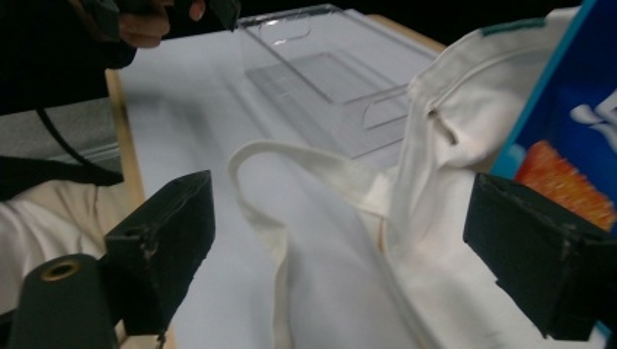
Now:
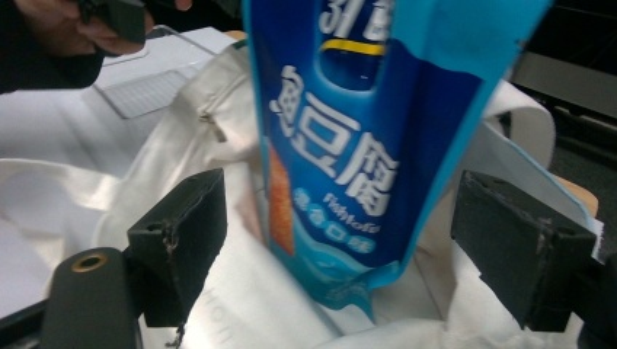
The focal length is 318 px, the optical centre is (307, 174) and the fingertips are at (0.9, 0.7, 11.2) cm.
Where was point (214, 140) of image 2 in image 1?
[444, 141]
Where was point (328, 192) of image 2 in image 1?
out of view
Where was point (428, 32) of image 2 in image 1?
out of view
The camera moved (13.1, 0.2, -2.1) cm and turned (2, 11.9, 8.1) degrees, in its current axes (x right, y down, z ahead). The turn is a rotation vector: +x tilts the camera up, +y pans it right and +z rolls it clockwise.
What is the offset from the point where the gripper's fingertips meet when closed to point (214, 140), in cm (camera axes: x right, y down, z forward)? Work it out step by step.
Same point in image 1: (444, 141)
Lens distortion: small
With the camera's turn undone = (444, 141) rotated by (-2, -11.9, -8.1) degrees = (366, 141)
Shift in x = 366 - 214 = 152 px
Pixels from centre = 366 - 307 = 59 px
Depth = (focal length · move right - pixels from centre · move ahead) / shift = (318 · 13.1 - 59 · (-2.1)) / 152 = (4165.8 - (-123.9)) / 152 = 4289.7 / 152 = 28.2 cm
Right of the camera = (x - centre x) · depth / focal length = (214 - 307) · 28.2 / 318 = -8.2 cm
Down from the camera = (y - centre y) · depth / focal length = (140 - 174) · 28.2 / 318 = -3.0 cm
From the fingertips = (right, down, depth) - fingertips = (-8.2, -3.0, 28.2) - (0.9, 0.7, 11.2) = (-9.1, -3.7, 17.0) cm
Between the fingers? no
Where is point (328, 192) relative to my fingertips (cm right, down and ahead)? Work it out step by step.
Same point in image 1: out of view, so can't triangulate
Depth by eye ≈ 17.7 cm
Right of the camera = (x - centre x) · depth / focal length = (328 - 307) · 17.7 / 318 = 1.2 cm
Down from the camera = (y - centre y) · depth / focal length = (192 - 174) · 17.7 / 318 = 1.0 cm
From the fingertips = (right, down, depth) - fingertips = (1.2, 1.0, 17.7) - (0.9, 0.7, 11.2) = (0.3, 0.3, 6.5) cm
Between the fingers? no
